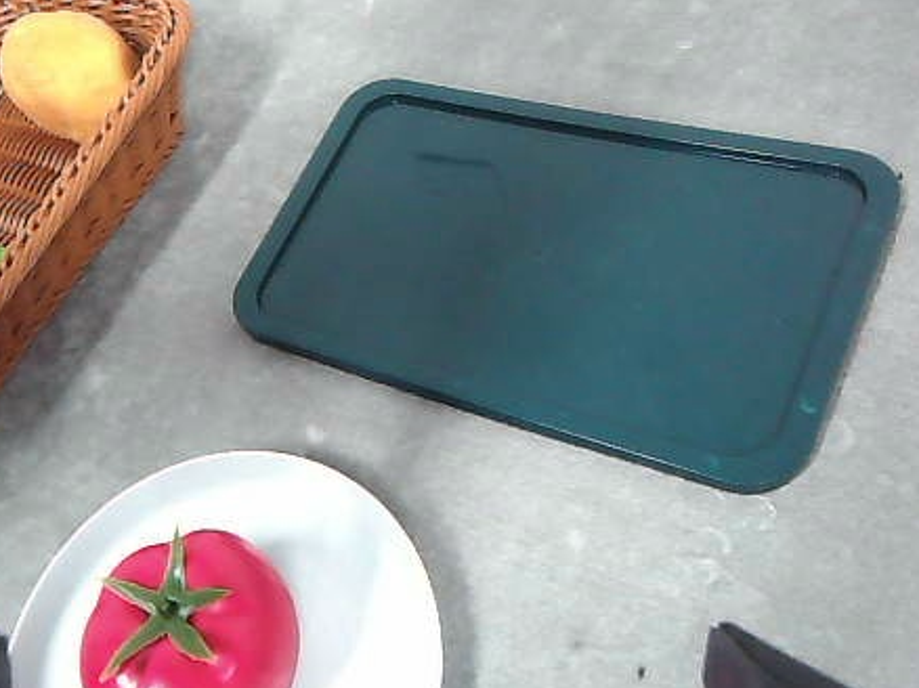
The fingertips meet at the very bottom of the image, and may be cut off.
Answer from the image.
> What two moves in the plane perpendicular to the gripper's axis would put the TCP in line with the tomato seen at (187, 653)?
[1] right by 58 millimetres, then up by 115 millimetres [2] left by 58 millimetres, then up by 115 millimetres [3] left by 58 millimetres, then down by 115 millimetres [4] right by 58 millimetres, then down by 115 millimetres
[3]
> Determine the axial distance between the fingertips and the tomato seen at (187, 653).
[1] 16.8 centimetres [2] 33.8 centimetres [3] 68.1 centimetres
[1]
